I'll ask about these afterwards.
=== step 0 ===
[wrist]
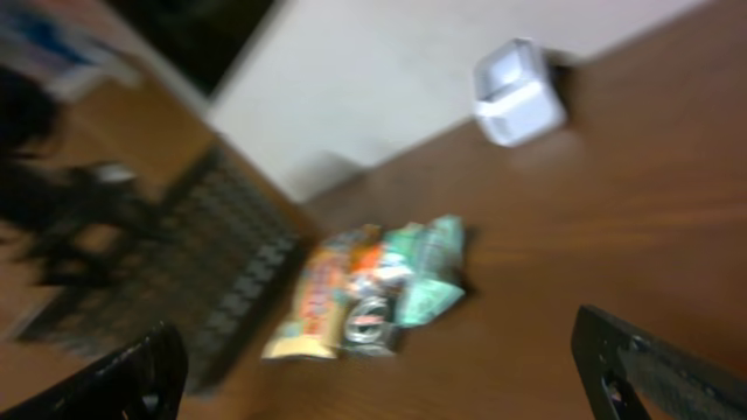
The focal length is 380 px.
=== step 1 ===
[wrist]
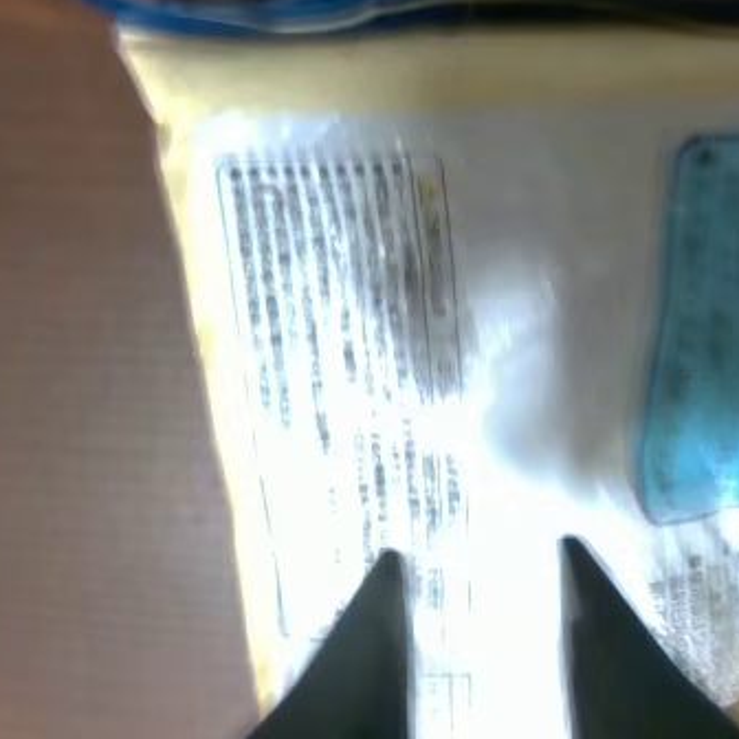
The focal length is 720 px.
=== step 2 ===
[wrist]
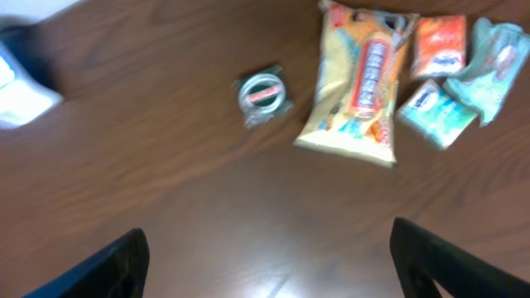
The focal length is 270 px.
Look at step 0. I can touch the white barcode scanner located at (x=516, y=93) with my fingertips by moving 17 cm to the right, 1 cm up and 40 cm forward.
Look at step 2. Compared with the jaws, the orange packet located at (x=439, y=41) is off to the right.
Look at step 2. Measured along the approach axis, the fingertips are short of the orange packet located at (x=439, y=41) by 30 cm.
